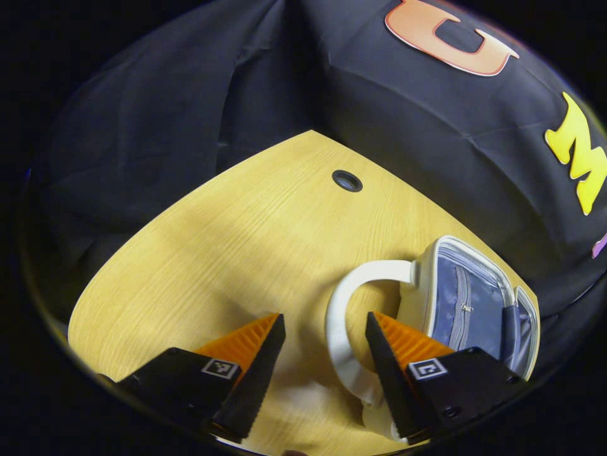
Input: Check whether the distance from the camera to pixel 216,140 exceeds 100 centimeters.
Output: no
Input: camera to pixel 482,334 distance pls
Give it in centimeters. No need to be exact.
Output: Pixel 482,334 sits about 13 centimeters away.
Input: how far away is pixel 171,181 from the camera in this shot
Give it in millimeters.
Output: 447 millimeters, roughly.
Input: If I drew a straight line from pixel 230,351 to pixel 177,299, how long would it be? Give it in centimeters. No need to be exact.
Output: Straight line: 7 centimeters.
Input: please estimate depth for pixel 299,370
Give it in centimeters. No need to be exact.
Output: Close to 12 centimeters.
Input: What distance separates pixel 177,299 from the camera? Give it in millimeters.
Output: That's 128 millimeters.
